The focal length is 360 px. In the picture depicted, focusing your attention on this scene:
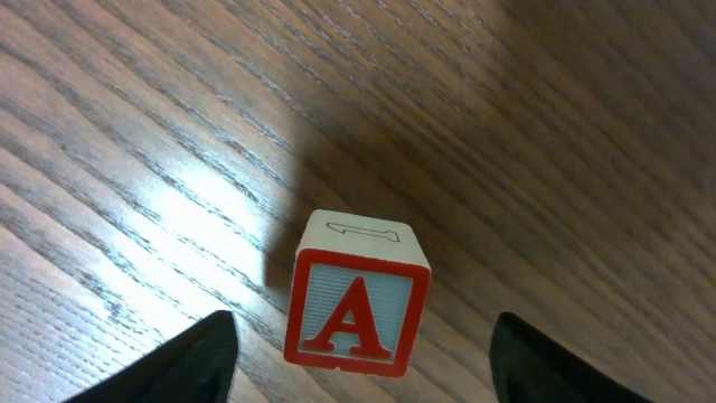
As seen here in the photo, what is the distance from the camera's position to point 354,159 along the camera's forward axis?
104 mm

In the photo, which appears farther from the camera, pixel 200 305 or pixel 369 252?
pixel 200 305

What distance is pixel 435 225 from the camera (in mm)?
110

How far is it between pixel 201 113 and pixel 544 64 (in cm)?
9.5

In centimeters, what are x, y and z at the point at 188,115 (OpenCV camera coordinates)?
(-4.7, -2.4, 9.9)

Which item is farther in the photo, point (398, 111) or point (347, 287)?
point (398, 111)

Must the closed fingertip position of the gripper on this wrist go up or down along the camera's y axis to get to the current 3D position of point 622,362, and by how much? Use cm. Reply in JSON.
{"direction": "down", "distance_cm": 2.2}

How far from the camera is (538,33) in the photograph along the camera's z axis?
9.7cm

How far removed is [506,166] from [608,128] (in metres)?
0.031

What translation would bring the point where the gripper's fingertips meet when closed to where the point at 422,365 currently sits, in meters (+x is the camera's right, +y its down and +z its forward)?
(0.022, 0.021, 0.027)

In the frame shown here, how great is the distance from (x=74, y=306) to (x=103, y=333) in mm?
12

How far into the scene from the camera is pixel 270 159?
0.338 ft

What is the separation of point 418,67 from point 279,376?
107 mm

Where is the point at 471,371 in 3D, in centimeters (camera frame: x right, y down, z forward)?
(3.8, 5.8, 12.3)

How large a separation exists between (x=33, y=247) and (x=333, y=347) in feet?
0.317

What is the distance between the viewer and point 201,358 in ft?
0.249

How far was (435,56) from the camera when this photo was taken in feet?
0.320

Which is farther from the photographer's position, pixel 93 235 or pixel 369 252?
pixel 93 235

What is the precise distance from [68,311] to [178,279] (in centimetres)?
3.7

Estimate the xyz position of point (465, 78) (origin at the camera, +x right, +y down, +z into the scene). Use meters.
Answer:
(0.029, -0.034, 0.099)

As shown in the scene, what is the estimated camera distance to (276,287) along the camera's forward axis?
11.3 centimetres

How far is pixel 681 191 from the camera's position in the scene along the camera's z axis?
0.110m

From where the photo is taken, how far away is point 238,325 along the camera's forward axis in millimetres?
116

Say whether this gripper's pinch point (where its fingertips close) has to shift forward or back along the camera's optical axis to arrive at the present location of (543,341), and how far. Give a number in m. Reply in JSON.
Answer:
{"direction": "back", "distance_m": 0.020}

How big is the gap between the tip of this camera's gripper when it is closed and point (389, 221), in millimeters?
33
